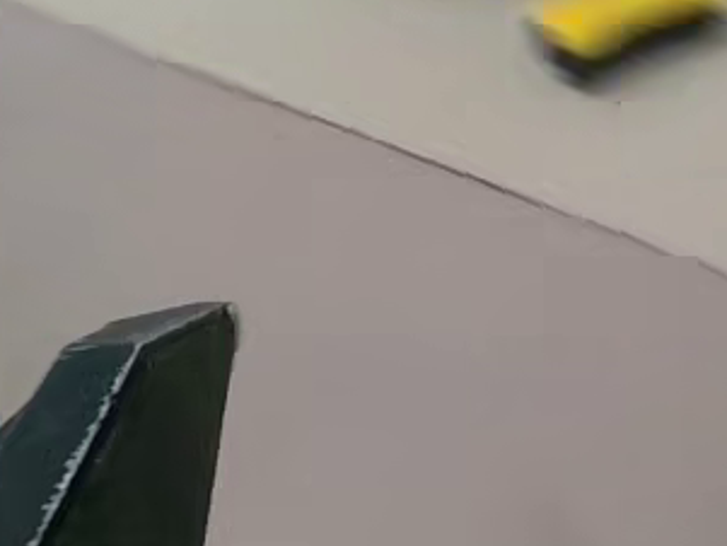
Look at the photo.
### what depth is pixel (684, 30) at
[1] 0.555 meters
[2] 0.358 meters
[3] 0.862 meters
[2] 0.358 meters

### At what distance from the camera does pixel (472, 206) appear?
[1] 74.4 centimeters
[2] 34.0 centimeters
[2] 34.0 centimeters

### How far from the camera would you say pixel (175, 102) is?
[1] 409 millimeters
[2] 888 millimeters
[1] 409 millimeters

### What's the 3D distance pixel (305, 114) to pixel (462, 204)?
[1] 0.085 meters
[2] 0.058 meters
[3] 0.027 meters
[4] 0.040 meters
[1] 0.085 meters

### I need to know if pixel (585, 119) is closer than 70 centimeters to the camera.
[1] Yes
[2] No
[1] Yes

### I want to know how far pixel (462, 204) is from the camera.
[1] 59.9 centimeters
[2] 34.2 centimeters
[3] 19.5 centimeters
[2] 34.2 centimeters

